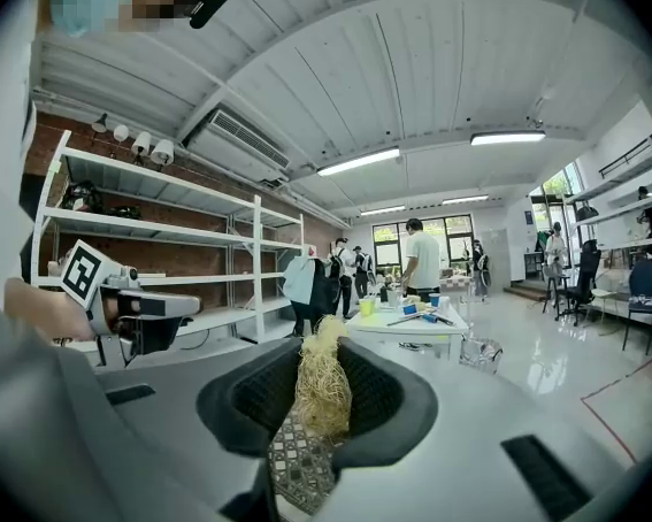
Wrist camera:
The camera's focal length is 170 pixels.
Of point <397, 238> and point <315, 217>, nearest the camera position is point <315, 217>.
In this image, the depth of point <286, 178> is roughly 2.89 metres.
The distance between the camera and point <323, 186> comes out to 3.72 metres.
The distance from the camera to point <454, 221> is 4.54 metres.
